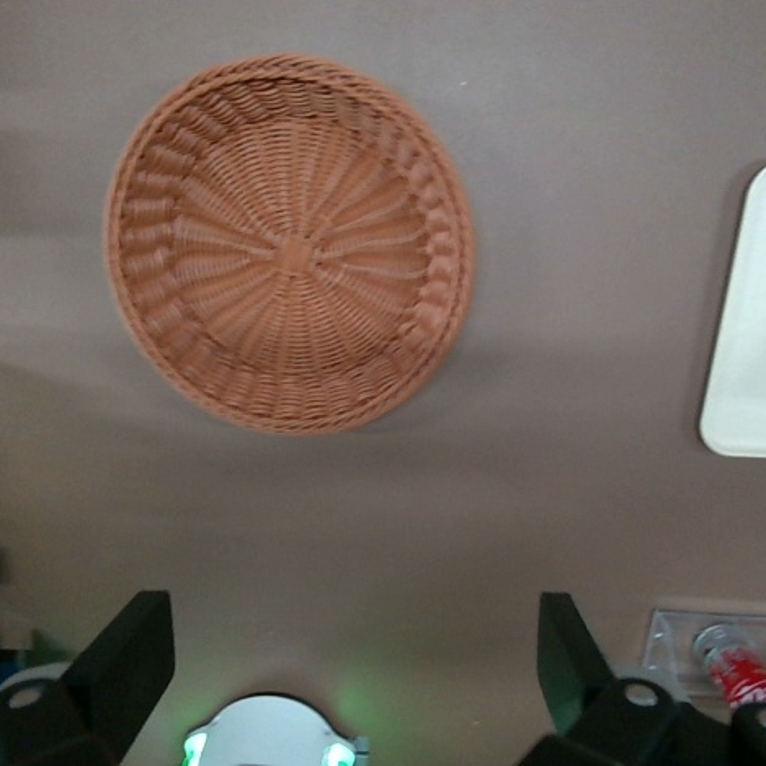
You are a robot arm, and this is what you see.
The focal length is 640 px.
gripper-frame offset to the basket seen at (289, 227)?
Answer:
Left 8.5 centimeters, then up 13.4 centimeters, then forward 39.6 centimeters.
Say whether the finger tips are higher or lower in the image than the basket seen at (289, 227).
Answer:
Lower.
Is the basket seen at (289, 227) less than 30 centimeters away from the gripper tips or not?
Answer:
No.
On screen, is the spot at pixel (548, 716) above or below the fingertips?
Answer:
Below.
